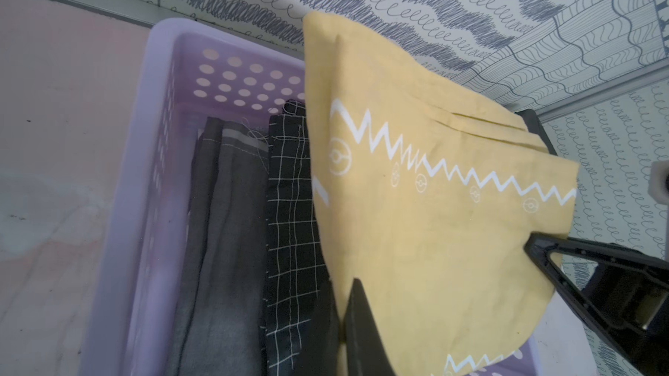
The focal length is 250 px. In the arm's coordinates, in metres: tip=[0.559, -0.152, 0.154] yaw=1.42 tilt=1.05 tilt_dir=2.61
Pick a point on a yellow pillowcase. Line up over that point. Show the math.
Yellow pillowcase: pixel (431, 225)
Spot straight below the gripper: (264, 292)
Gap right in the picture ≈ 0.077 m
Gap up in the picture ≈ 0.036 m
Picture right, in the arm's axes = (cos(yaw), sin(yaw)) = (cos(1.42), sin(1.42)) = (0.150, 0.989)
Picture up, in the arm's axes = (-sin(yaw), cos(yaw)) = (-0.989, 0.150)
Move = gap right · picture right + gap up · picture up = 0.077 · (0.150, 0.989) + 0.036 · (-0.989, 0.150) = (-0.024, 0.082) m
Target = tip + move = (0.559, -0.152) + (-0.024, 0.082) = (0.535, -0.070) m
Distance to move = √((-0.024)² + 0.082²) = 0.085 m
Lined up before the move (within 0.02 m)? 0.085 ≥ 0.02, so no
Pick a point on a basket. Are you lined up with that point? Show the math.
Basket: pixel (150, 167)
Spot straight below the gripper: (264, 292)
Gap right in the picture ≈ -0.075 m
Gap up in the picture ≈ 0.048 m
Picture right, in the arm's axes = (cos(yaw), sin(yaw)) = (cos(1.42), sin(1.42)) = (0.150, 0.989)
Picture up, in the arm's axes = (-sin(yaw), cos(yaw)) = (-0.989, 0.150)
Move = gap right · picture right + gap up · picture up = -0.075 · (0.150, 0.989) + 0.048 · (-0.989, 0.150) = (-0.059, -0.067) m
Target = tip + move = (0.559, -0.152) + (-0.059, -0.067) = (0.500, -0.219) m
Distance to move = √((-0.059)² + (-0.067)²) = 0.089 m
Lined up (within 0.02 m)? 0.089 ≥ 0.02, so no
